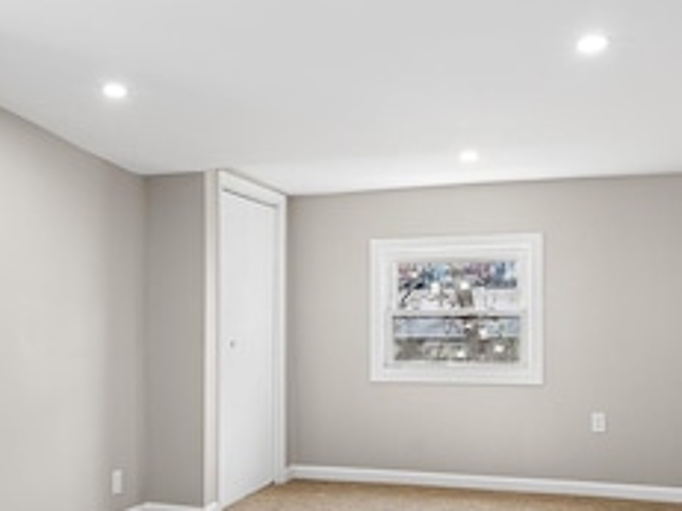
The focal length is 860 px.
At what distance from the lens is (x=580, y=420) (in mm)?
5478

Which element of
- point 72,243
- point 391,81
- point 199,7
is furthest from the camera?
point 72,243

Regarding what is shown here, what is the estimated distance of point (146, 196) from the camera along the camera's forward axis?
191 inches

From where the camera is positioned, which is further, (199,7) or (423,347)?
(423,347)

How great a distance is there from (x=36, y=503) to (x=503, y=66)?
2.68 m

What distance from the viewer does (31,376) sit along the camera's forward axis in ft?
12.1

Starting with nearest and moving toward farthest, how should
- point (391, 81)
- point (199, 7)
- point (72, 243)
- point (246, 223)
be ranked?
point (199, 7), point (391, 81), point (72, 243), point (246, 223)

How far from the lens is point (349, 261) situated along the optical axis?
5.89m

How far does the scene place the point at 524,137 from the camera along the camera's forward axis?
4308 millimetres

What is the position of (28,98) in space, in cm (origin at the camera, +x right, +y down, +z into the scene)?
(-128, -63, 344)

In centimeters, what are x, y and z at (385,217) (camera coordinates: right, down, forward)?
(27, -24, 587)

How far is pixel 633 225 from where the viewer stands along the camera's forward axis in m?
5.50

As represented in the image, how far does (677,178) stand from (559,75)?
8.05 ft

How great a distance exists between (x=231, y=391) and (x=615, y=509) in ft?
7.65

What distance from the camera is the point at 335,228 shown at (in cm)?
594

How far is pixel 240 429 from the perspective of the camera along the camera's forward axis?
5.15 meters

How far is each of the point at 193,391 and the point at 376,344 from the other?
1.56 meters

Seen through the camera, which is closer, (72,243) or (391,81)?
(391,81)

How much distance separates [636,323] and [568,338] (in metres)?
0.40

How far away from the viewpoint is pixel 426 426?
5.69 metres

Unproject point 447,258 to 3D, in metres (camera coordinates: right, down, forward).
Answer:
(0.68, 0.04, 5.80)

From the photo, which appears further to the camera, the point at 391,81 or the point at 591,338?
the point at 591,338

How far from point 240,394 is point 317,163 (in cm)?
149
